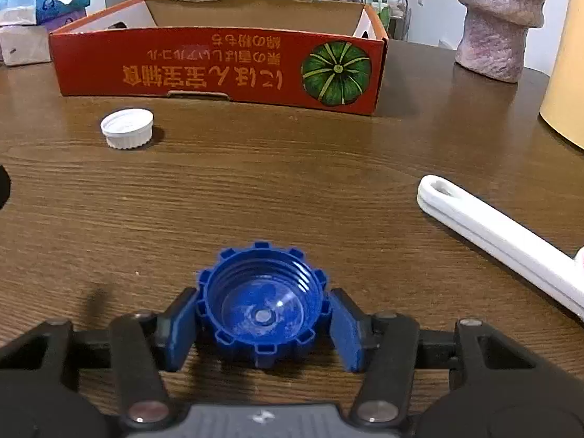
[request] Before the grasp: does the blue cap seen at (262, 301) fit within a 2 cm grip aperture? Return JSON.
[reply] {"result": false}
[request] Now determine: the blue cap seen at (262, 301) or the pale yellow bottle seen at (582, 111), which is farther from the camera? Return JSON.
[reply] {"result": "pale yellow bottle"}
